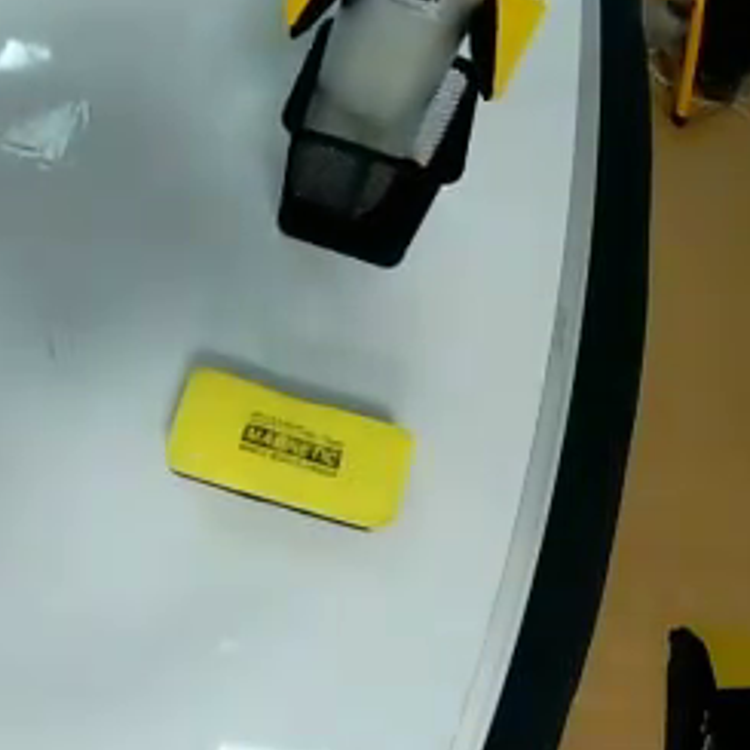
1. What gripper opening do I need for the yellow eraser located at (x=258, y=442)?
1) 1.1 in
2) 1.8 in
2
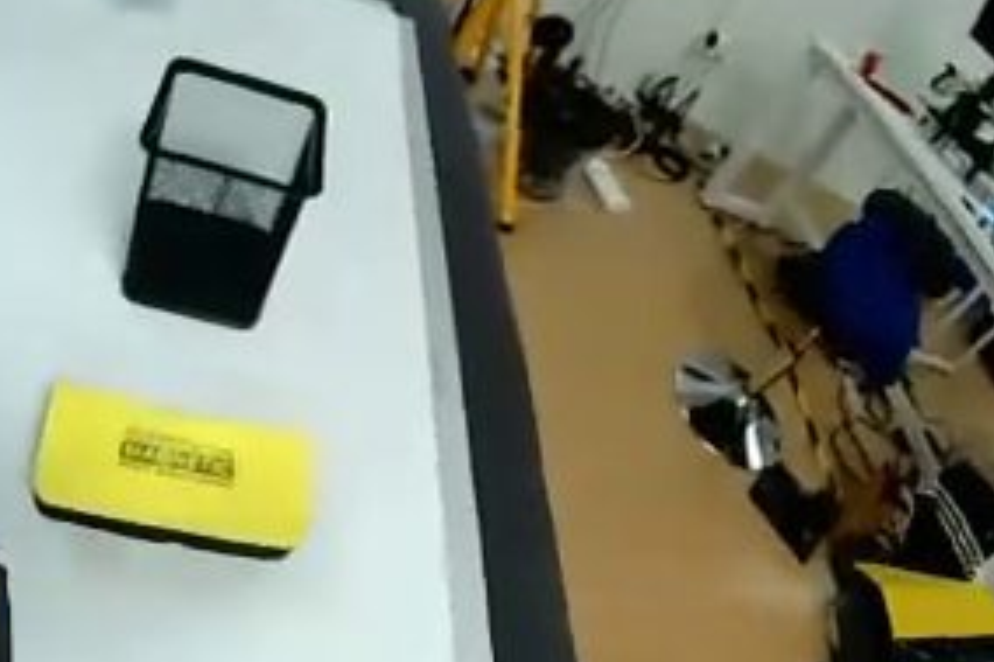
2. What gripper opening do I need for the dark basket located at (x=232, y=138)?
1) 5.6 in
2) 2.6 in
2
